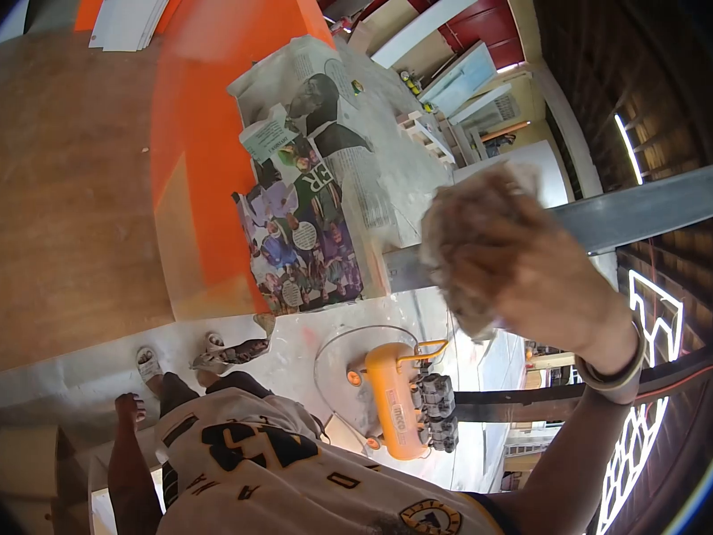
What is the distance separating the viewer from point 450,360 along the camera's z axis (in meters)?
3.063

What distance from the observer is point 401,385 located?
163.7 centimetres

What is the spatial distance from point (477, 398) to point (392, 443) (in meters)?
0.726

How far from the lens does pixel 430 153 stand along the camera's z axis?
3784 millimetres

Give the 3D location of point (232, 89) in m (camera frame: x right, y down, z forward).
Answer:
(-0.216, -0.314, 0.370)

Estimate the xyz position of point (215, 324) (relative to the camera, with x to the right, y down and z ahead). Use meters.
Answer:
(-0.701, 0.285, 1.215)

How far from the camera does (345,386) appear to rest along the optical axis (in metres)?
1.780

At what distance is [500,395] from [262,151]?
2122mm

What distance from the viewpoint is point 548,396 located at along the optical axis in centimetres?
142.7

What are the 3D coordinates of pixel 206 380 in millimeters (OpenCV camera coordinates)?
(-658, 507, 1007)

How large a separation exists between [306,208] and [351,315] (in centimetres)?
165.4

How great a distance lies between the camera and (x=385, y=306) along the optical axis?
226.1 cm

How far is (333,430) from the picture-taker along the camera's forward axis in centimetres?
155.3

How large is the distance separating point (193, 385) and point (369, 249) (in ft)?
3.835

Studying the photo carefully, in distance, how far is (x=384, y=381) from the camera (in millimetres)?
1652

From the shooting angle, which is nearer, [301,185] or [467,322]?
[467,322]

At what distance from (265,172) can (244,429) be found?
396mm

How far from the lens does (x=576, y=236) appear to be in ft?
0.520

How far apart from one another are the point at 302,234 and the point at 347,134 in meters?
0.151
